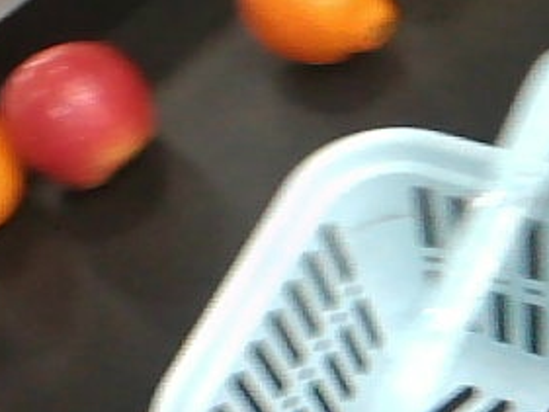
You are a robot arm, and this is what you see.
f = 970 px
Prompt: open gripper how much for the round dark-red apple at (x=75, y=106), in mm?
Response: 94

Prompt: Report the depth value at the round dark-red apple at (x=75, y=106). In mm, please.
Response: 593

